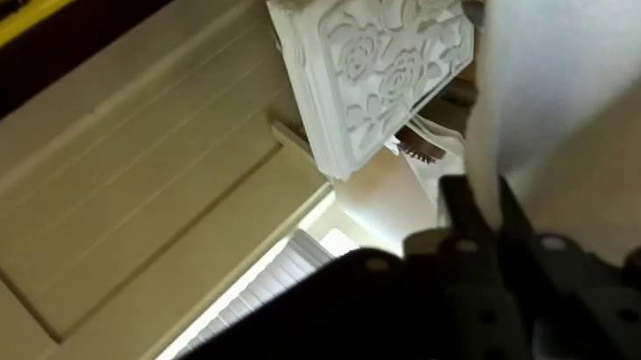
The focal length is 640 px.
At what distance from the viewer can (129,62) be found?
122.2 cm

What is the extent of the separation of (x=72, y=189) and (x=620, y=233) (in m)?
1.177

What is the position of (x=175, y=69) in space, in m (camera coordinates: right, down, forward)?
(-0.285, -0.220, 1.285)

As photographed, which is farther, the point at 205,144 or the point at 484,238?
the point at 205,144

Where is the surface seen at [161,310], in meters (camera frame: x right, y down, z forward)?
(-0.276, 0.227, 1.167)

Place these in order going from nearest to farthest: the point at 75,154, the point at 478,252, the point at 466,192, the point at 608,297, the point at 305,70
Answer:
the point at 608,297, the point at 478,252, the point at 466,192, the point at 305,70, the point at 75,154

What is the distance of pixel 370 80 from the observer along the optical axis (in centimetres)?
46.7

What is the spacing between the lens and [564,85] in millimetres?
169

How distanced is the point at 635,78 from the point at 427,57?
343mm

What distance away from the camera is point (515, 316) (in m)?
0.097

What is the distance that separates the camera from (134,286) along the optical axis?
117.7 centimetres

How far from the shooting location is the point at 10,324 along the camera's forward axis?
1160 mm

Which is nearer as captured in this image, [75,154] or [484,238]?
[484,238]

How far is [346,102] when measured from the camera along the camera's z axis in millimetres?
462

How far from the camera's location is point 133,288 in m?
1.177

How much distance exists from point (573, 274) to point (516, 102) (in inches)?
2.59

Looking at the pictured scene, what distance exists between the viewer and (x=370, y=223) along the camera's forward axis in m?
1.112

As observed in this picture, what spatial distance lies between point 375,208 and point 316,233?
0.210 meters

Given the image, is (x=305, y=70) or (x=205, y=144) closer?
(x=305, y=70)

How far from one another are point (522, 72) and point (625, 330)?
89 mm

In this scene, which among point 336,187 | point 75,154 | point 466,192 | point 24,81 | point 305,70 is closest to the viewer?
point 466,192

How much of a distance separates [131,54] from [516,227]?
1183mm

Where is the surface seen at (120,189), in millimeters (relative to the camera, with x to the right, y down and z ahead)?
(-369, 16, 1225)
